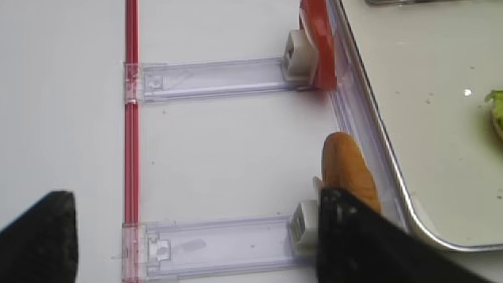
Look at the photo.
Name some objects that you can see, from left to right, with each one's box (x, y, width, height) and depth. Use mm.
clear plastic rail: [123, 216, 190, 66], 332 mm
clear plastic rail: [126, 54, 185, 49], 411 mm
white plastic block: [283, 29, 35, 54], 380 mm
orange bread roll: [322, 132, 59, 81], 271 mm

